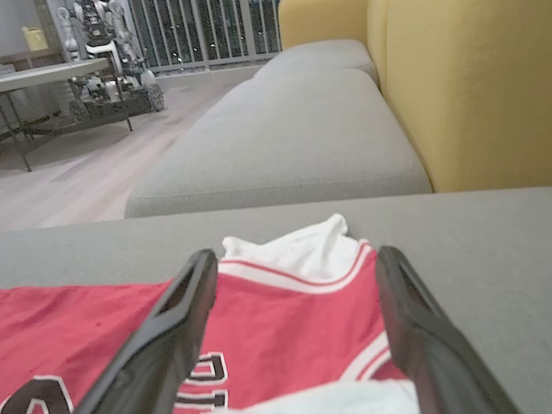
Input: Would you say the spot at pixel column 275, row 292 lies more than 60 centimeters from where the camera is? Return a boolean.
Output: False
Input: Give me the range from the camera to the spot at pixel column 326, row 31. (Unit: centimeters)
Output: 260.5 centimeters or so.
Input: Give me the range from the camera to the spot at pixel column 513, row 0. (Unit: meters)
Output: I'd say 0.476 meters.
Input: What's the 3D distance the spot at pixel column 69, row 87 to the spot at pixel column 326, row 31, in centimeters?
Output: Roughly 207.0 centimeters.
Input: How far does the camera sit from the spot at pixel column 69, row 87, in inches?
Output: Its depth is about 125.0 inches.
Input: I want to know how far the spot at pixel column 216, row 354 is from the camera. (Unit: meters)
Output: Approximately 0.286 meters.
